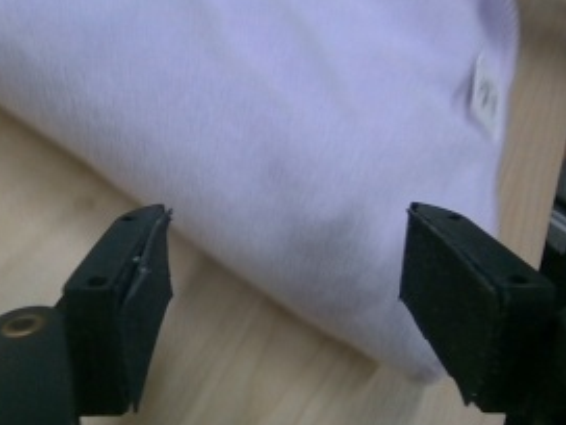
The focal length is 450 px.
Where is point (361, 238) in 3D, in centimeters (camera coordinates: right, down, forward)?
(2.2, 0.7, 13.2)

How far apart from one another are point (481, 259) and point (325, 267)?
0.173 feet

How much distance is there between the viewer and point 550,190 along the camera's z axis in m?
0.224

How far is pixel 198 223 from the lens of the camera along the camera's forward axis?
0.437ft

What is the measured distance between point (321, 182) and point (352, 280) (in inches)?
1.30

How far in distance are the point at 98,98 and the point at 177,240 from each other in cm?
4.9

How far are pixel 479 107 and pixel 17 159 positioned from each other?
0.654 feet

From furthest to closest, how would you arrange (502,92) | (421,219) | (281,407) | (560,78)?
(560,78) > (502,92) > (281,407) > (421,219)

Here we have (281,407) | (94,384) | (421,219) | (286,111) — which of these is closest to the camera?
(94,384)

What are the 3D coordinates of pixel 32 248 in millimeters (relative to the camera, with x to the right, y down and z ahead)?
(-74, 11, 126)

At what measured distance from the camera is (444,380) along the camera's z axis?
0.503ft

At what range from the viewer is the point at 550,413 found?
0.070 metres

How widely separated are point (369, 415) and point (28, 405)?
0.368ft

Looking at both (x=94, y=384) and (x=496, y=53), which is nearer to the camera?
(x=94, y=384)

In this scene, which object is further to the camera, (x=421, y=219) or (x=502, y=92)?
(x=502, y=92)

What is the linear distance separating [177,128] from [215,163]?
0.015 metres

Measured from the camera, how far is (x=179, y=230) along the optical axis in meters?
0.137

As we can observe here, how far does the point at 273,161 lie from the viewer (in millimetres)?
140

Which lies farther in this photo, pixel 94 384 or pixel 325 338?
pixel 325 338

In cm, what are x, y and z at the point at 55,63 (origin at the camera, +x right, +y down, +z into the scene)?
(-6.6, -4.4, 12.5)

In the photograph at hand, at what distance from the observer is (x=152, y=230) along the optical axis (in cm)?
8.7

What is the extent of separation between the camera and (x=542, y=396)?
0.240 ft

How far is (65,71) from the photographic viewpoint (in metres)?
0.126
